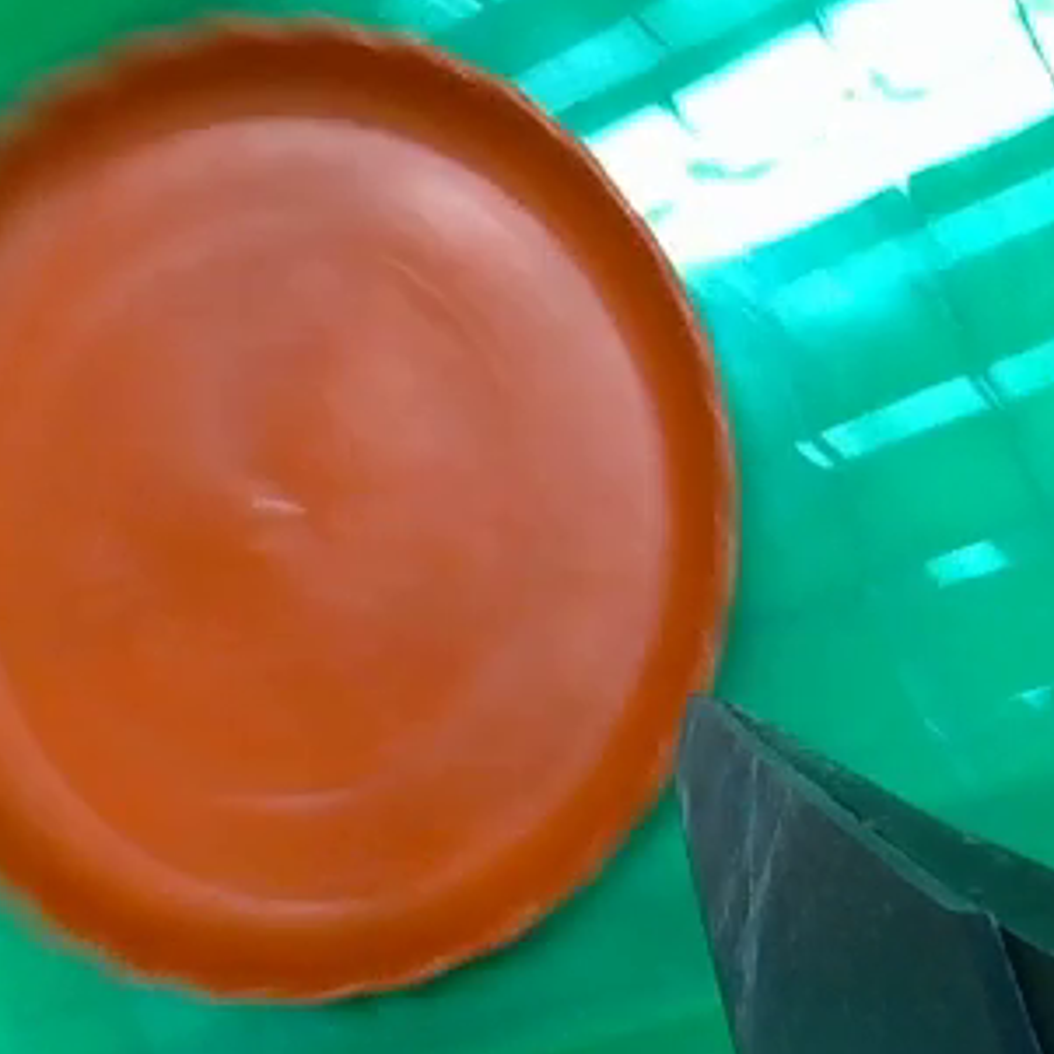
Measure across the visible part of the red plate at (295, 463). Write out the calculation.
Actual size: about 17.3 cm
Opposite edges: (294, 26), (294, 996)
Apparent size = 996 - 26 = 970 px
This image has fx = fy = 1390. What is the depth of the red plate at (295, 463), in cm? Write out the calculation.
Distance from the camera = focal length * actual size / apparent size = 1390 * 17.3 / 970 = 24.8 cm
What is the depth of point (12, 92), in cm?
28.2
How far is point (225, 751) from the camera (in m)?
0.260
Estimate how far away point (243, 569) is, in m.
0.259
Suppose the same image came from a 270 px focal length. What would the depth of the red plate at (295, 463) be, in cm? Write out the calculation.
Distance from the camera = focal length * actual size / apparent size = 270 * 17.3 / 970 = 4.8 cm
